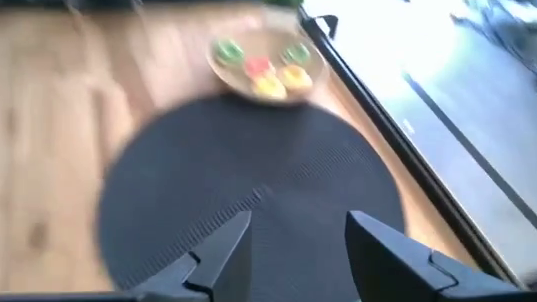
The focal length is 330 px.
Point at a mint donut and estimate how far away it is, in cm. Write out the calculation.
Pixel: (229, 52)
Opposite edges: (215, 52), (243, 52)
Span in the image = 243 − 215 = 28 px
True span ≈ 4.8 cm
Distance = focal length × true span / span in the image = 330 × 4.8 / 28 = 56.6 cm
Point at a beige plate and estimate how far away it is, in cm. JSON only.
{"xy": [262, 42], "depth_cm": 57.5}
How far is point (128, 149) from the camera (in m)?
0.421
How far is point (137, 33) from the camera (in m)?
0.567
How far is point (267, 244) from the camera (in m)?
0.375
